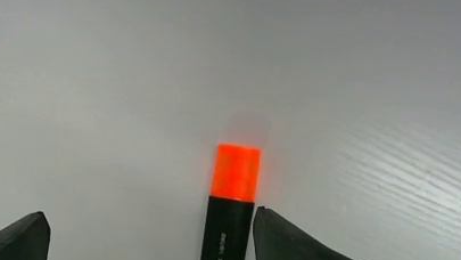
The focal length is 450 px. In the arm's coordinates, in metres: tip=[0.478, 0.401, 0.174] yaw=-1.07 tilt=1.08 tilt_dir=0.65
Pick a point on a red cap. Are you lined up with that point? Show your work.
Red cap: at (238, 162)
Going straight down, the gripper lands at: (216, 230)
Offset right in the picture ≈ 0.015 m
Offset up in the picture ≈ 0.040 m
Picture right, in the arm's axes = (cos(yaw), sin(yaw)) = (cos(-1.07), sin(-1.07)) = (0.480, -0.877)
Picture up, in the arm's axes = (-sin(yaw), cos(yaw)) = (0.877, 0.480)
Move = offset right × picture right + offset up × picture up = 0.015 × (0.480, -0.877) + 0.040 × (0.877, 0.480) = (0.042, 0.006) m
Target = tip + move = (0.478, 0.401) + (0.042, 0.006) = (0.520, 0.407) m
Length of the move = √(0.042² + 0.006²) = 0.042 m
Lined up (within 0.02 m)? 0.042 ≥ 0.02, so no
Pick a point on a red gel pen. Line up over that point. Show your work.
Red gel pen: at (230, 208)
Going straight down, the gripper lands at: (216, 230)
Offset right in the picture ≈ 0.009 m
Offset up in the picture ≈ 0.013 m
Picture right, in the arm's axes = (cos(yaw), sin(yaw)) = (cos(-1.07), sin(-1.07)) = (0.480, -0.877)
Picture up, in the arm's axes = (-sin(yaw), cos(yaw)) = (0.877, 0.480)
Move = offset right × picture right + offset up × picture up = 0.009 × (0.480, -0.877) + 0.013 × (0.877, 0.480) = (0.016, -0.002) m
Target = tip + move = (0.478, 0.401) + (0.016, -0.002) = (0.494, 0.399) m
Length of the move = √(0.016² + (-0.002)²) = 0.016 m
Lined up before the move (within 0.02 m)? 0.016 < 0.02, so yes
